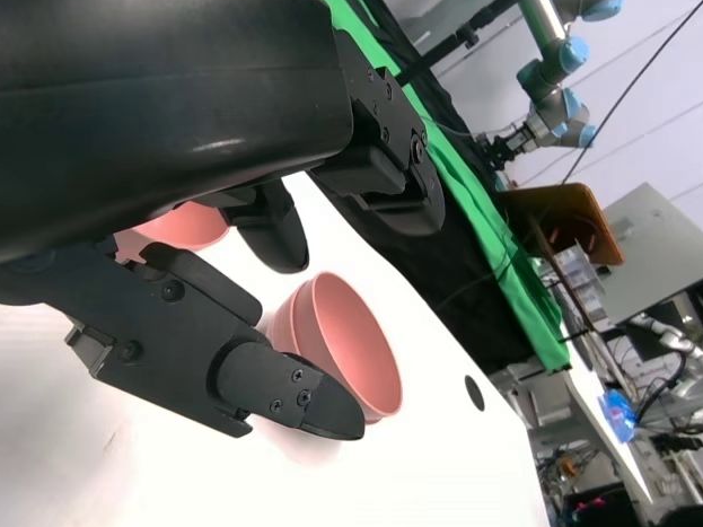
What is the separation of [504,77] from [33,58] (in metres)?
1.83

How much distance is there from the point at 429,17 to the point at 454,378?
136.5cm

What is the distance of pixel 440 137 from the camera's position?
3.480 ft

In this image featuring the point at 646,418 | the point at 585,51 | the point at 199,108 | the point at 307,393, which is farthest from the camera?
the point at 646,418

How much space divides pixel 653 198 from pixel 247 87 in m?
1.88

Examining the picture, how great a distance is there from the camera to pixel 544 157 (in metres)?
1.84

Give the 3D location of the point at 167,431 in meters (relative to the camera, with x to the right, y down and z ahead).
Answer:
(-0.104, 0.096, 0.255)

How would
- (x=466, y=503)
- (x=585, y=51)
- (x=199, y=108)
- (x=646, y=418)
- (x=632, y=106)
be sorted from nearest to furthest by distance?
(x=199, y=108)
(x=466, y=503)
(x=585, y=51)
(x=632, y=106)
(x=646, y=418)

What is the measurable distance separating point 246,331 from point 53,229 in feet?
0.18

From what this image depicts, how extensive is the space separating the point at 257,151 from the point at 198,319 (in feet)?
0.14

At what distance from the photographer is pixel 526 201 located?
48.62 inches

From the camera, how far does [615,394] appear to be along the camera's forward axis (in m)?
1.37

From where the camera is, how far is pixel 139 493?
226 millimetres

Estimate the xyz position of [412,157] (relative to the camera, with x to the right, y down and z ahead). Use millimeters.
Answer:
(18, -32, 133)

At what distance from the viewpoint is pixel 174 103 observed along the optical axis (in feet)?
0.20

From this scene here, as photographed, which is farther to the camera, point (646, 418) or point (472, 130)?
point (646, 418)

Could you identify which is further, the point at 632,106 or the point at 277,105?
the point at 632,106

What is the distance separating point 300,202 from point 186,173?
1.584 ft

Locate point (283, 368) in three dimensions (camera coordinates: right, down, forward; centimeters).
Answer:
(-1.7, 2.6, 11.3)

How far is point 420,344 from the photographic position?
631mm

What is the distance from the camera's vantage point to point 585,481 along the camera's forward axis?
2403 mm

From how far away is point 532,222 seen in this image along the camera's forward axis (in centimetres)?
120.0

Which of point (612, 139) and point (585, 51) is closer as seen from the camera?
point (585, 51)
